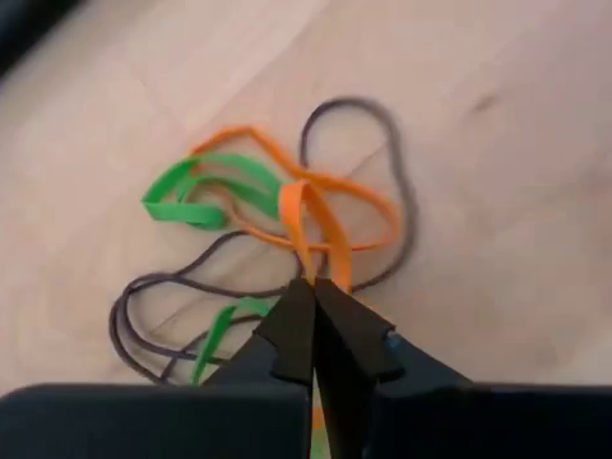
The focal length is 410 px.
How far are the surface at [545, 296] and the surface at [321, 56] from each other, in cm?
about 11.1 cm
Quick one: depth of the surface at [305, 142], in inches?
about 5.8 in
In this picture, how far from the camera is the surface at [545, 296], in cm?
about 14.3 cm
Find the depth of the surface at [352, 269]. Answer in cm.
about 14.6 cm
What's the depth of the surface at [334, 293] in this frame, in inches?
about 3.8 in
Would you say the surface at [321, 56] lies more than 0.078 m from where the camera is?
yes
